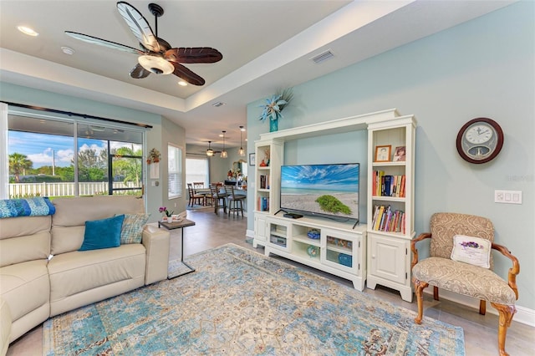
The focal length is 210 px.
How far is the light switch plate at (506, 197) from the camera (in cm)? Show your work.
Edges: (494, 196), (522, 197)
Actual span ~ 25.8 cm
Apparent span = sqrt((522 - 494)**2 + (197 - 196)**2) = 28 px
Depth = focal length * actual span / apparent span = 210 * 25.8 / 28 = 193.5 cm
